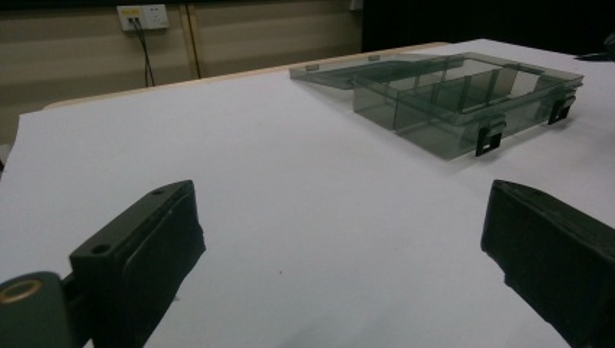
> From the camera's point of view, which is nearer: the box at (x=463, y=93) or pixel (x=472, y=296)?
Pixel (x=472, y=296) sits closer.
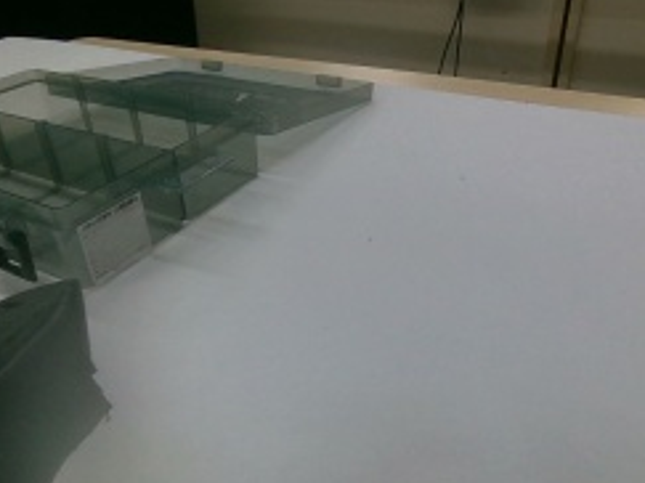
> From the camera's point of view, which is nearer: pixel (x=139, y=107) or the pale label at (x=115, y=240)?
The pale label at (x=115, y=240) sits closer.
